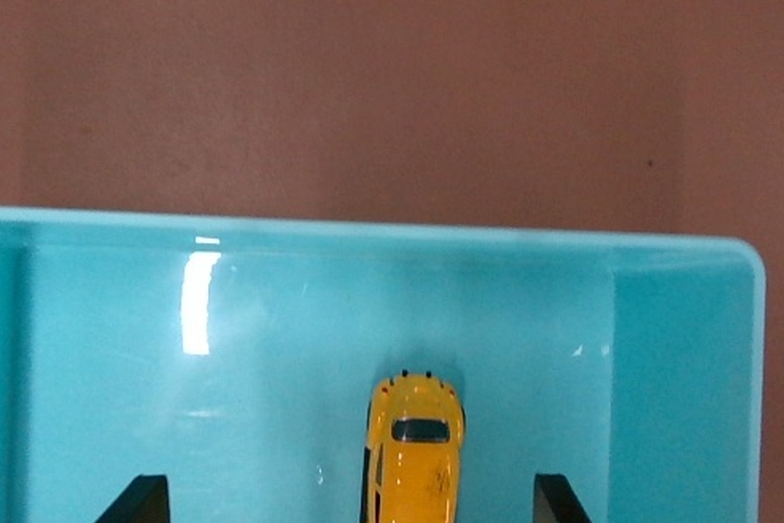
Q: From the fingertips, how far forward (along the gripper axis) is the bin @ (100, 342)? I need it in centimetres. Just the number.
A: 11.8
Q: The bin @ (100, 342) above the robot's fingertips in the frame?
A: yes
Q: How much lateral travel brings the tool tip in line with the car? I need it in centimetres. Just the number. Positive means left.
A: -1.9
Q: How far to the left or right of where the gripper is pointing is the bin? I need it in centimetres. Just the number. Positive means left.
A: +12.3
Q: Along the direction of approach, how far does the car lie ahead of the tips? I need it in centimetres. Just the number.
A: 8.6
